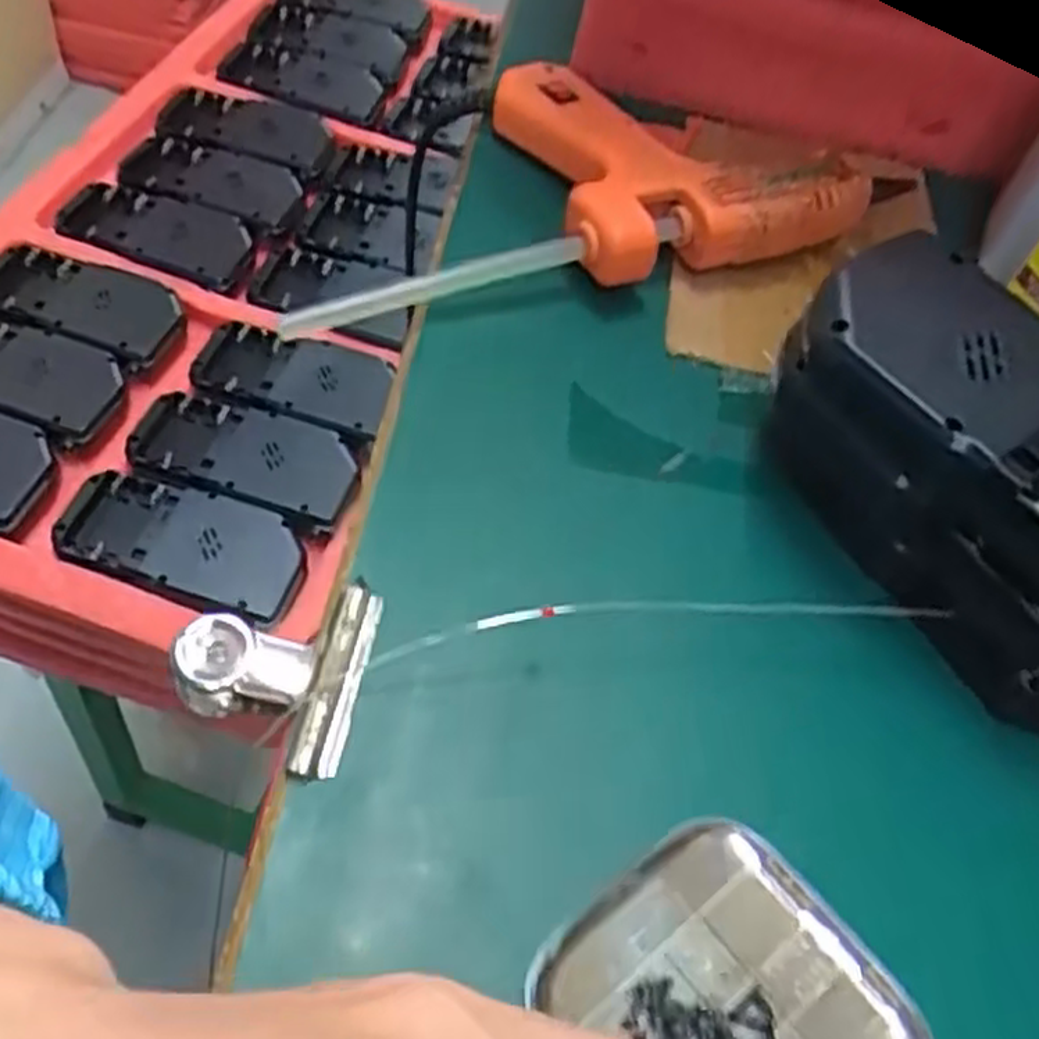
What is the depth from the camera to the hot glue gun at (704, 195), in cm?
37.3
